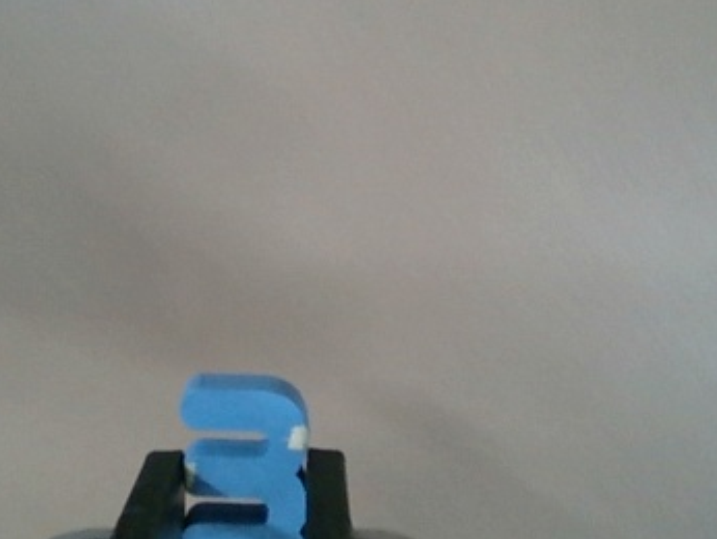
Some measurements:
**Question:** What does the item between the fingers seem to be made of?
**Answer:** Probably foam or a similar soft material

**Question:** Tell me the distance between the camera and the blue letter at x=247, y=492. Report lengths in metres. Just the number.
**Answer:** 0.147

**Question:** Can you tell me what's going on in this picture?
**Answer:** A blue piece shaped like a number 3 is held between two dark gripper fingers in front of a plain greyish-beige surface.

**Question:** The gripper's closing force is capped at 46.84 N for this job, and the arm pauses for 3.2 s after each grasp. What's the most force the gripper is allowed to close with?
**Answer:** The closing force is capped at 46.84 N.

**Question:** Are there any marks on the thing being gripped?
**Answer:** Yes, it has a small whitish patch on its right side and another on its left edge.

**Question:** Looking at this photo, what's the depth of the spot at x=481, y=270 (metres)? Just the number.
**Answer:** 0.223

